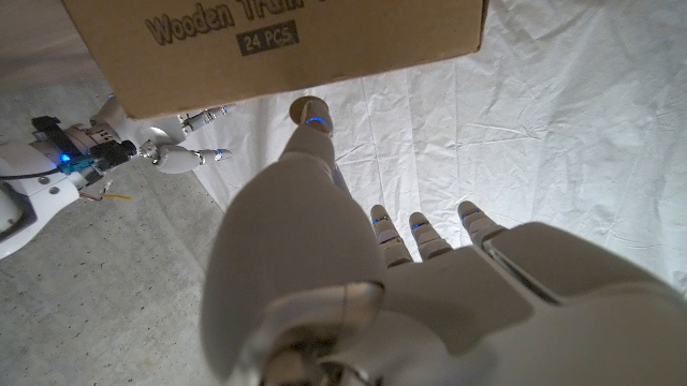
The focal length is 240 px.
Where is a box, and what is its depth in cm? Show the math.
Location: (189, 54)
Edge pixels: (94, 59), (441, 59)
Apparent size = 441 - 94 = 347 px
Actual size ~ 18.4 cm
Distance = focal length * actual size / apparent size = 240 * 18.4 / 347 = 12.7 cm
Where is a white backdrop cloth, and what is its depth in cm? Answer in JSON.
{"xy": [530, 128], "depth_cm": 60.5}
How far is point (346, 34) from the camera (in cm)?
11.4
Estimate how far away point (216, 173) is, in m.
0.956
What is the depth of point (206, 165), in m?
0.939
